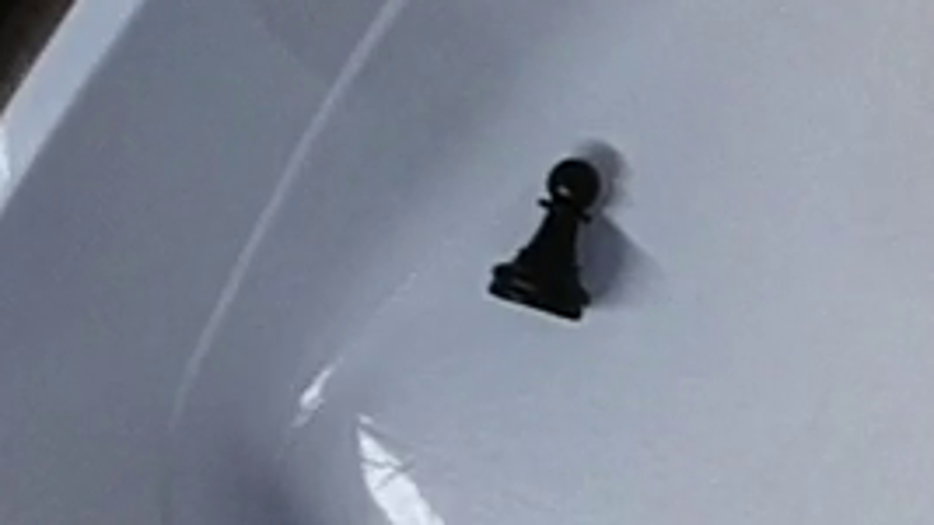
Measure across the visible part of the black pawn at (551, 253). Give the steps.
Actual size ≈ 2.4 cm
Endpoints: (535, 306), (581, 159)
Size in the image = √((581 - 535)² + (306 - 159)²) = 154 px
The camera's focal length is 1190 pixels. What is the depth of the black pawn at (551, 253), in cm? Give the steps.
Distance from the camera = focal length × actual size / size in the image = 1190 × 2.4 / 154 = 18.5 cm
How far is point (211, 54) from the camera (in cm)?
14.1
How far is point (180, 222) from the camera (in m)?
0.165
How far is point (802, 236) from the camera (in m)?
0.173
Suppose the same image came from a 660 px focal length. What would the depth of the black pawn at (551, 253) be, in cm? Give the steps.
Distance from the camera = focal length × actual size / size in the image = 660 × 2.4 / 154 = 10.3 cm
